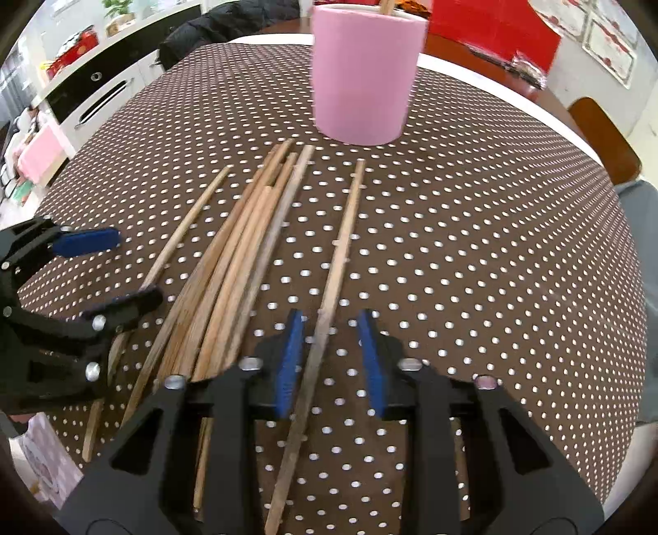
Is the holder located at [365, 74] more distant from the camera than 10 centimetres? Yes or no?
Yes

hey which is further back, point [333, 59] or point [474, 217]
Point [474, 217]

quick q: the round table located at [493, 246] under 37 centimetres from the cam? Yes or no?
Yes

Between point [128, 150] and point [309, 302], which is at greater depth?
Point [128, 150]

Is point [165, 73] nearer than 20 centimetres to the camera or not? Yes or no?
No

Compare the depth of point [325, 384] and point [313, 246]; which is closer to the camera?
Point [325, 384]

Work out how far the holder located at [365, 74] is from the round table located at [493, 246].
~14.5 centimetres

